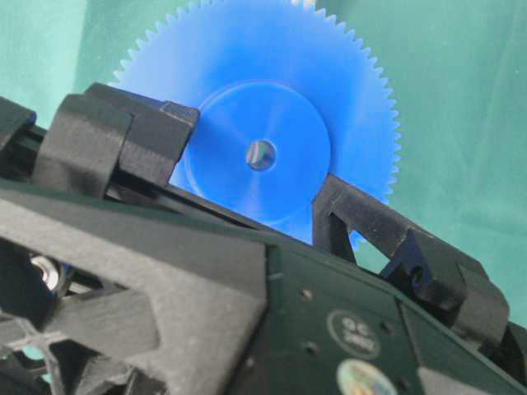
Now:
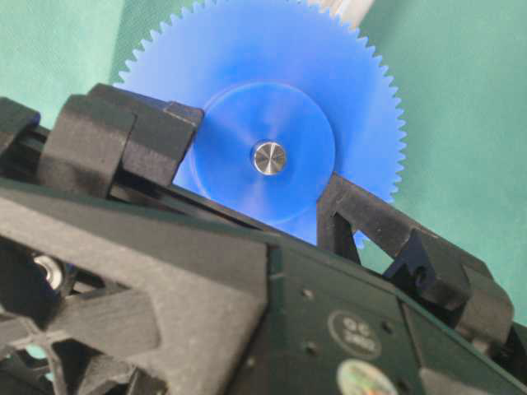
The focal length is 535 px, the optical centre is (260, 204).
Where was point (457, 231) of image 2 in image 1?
[412, 205]
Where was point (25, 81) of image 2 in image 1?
[24, 84]
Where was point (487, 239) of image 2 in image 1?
[438, 211]
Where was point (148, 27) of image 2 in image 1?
[133, 33]
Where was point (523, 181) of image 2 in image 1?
[467, 159]
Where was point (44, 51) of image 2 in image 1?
[42, 57]
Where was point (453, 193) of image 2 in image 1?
[406, 172]
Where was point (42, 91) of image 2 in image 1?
[40, 93]
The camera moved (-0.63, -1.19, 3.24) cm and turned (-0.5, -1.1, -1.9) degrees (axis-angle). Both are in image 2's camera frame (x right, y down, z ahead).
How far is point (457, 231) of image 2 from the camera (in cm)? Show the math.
In image 1: (412, 205)
Lens distortion: small
Without the rotation = (412, 205) rotated by (0.5, 1.1, 1.9) degrees = (423, 206)
Shift in x = 423 - 457 = -34 px
Pixels from centre = 423 - 260 = 163 px
Depth = (focal length * move right - pixels from centre * move ahead) / shift = (535 * (-0.63) - 163 * 3.24) / (-34) = (-337.05 - 528.12) / (-34) = -865.17 / (-34) = 25.4 cm
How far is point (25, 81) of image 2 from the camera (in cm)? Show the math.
In image 1: (24, 84)
Lens distortion: small
Without the rotation = (24, 84) rotated by (0.5, 1.1, 1.9) degrees = (40, 73)
Shift in x = 40 - 25 = 15 px
Pixels from centre = 40 - 260 = -220 px
Depth = (focal length * move right - pixels from centre * move ahead) / shift = (535 * (-0.63) - (-220) * 3.24) / 15 = (-337.05 - (-712.8)) / 15 = 375.75 / 15 = 25.1 cm
